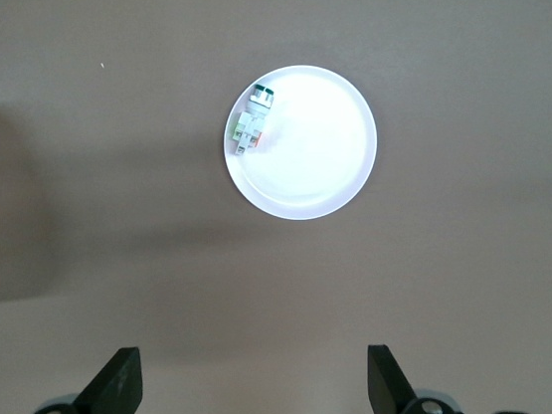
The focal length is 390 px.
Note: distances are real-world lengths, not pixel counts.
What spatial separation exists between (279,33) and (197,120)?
14.1cm

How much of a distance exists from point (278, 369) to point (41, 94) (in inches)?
18.93

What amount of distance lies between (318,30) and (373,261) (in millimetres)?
300

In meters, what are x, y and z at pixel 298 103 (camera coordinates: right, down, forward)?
(0.028, -0.124, 0.466)

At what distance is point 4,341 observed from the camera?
1.777ft

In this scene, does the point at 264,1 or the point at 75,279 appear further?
the point at 75,279

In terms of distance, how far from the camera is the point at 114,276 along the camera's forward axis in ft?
1.705

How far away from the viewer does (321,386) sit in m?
0.570

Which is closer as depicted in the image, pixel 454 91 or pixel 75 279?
pixel 454 91

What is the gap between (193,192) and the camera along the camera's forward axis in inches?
19.42

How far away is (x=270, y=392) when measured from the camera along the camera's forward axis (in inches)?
22.48

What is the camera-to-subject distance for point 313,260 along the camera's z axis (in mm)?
520

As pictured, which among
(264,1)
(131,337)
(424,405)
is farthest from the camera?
(131,337)

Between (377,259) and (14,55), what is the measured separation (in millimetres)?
511

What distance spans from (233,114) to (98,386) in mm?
372

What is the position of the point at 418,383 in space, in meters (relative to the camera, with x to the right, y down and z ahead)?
(0.215, 0.268, 0.572)

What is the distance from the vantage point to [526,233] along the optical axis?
1.688 feet

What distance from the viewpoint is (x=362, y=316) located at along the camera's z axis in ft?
1.778

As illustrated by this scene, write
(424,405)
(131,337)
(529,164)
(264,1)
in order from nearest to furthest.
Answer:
(424,405) < (264,1) < (529,164) < (131,337)

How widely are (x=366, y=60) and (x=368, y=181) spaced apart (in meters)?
0.147

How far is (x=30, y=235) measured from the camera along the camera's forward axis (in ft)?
1.653

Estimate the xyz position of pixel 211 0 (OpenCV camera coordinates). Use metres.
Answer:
(-0.073, -0.234, 0.438)
